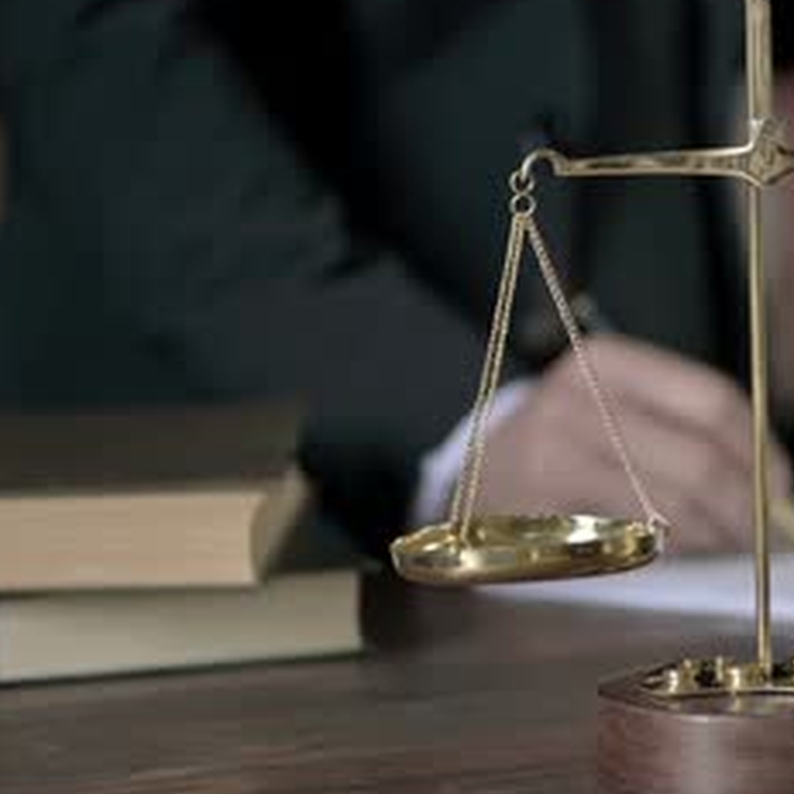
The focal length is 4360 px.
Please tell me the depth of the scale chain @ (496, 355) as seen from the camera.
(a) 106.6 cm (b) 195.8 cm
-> a
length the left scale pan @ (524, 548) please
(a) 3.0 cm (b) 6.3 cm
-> b
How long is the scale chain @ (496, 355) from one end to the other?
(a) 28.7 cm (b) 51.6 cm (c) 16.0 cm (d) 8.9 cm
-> d
